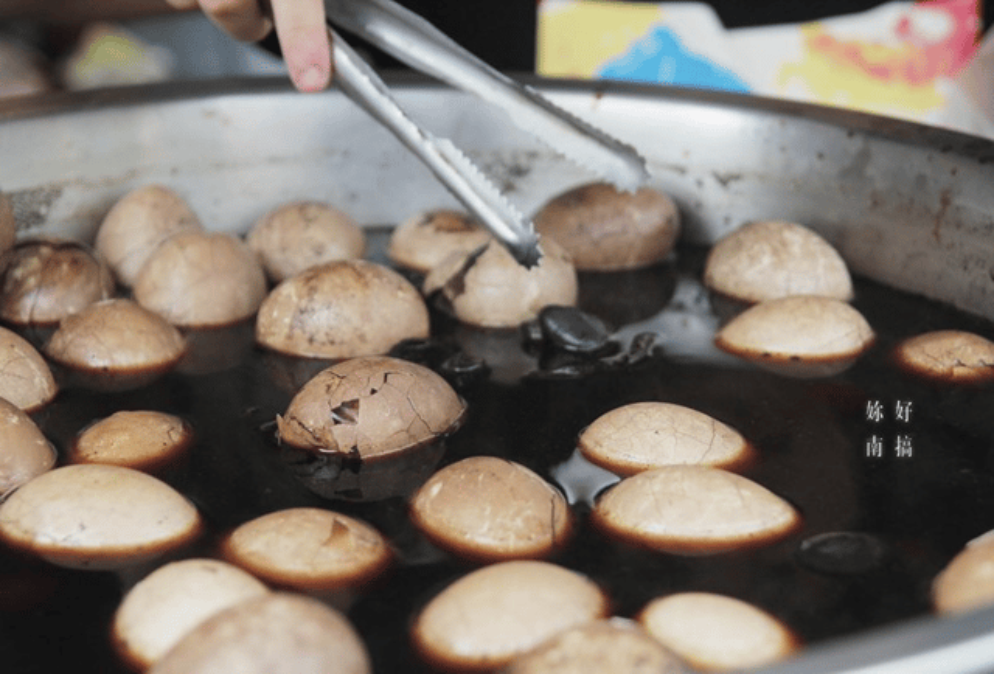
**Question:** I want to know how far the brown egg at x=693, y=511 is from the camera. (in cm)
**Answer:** Depth: 47.7 centimeters.

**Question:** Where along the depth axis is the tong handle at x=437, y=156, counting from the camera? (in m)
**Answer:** About 0.557 meters.

